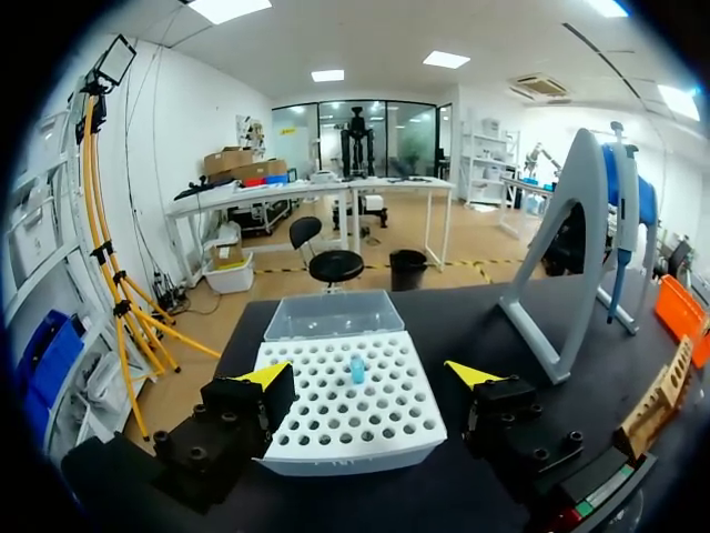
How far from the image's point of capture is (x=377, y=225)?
9.969ft

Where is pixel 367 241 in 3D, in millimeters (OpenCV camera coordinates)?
(13, -403, 2587)

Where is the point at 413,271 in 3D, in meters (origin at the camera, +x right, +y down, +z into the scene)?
(0.306, -0.043, 1.531)

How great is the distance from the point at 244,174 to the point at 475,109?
4238 millimetres

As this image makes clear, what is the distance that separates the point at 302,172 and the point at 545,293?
580.6cm

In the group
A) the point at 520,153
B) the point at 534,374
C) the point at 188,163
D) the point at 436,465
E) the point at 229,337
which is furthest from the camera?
the point at 520,153

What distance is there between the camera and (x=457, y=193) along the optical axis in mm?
4450

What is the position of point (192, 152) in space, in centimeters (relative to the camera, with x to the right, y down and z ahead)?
(-202.7, -146.0, 188.9)

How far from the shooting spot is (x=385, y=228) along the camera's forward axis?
116.78 inches

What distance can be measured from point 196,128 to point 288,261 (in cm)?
212.7

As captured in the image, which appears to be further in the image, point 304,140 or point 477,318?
point 304,140

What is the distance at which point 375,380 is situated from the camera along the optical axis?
6.44 inches

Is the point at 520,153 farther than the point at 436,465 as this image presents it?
Yes

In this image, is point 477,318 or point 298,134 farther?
point 298,134

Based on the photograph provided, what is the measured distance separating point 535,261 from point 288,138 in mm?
5957

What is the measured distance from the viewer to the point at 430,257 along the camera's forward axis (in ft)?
7.259

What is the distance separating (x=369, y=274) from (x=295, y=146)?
4599 mm

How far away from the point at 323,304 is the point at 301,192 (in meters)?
1.388

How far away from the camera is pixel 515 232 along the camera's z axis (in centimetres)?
274.2

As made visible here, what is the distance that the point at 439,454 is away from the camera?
0.500 feet

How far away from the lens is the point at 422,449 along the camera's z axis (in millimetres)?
117

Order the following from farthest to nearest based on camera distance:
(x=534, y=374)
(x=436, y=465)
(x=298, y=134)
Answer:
(x=298, y=134) → (x=534, y=374) → (x=436, y=465)

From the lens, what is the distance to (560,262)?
1.152 metres
